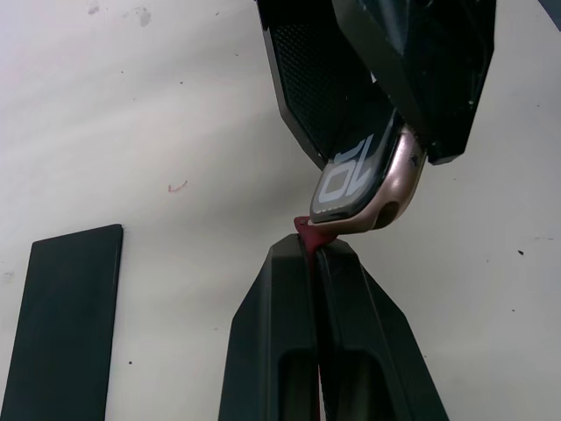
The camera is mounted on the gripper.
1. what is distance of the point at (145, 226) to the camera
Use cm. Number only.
18.6
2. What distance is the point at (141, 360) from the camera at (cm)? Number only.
15.6
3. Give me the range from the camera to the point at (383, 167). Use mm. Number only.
67
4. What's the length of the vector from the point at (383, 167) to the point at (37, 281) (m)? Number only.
0.205
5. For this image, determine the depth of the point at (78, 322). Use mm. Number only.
171
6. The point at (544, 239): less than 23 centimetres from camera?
yes
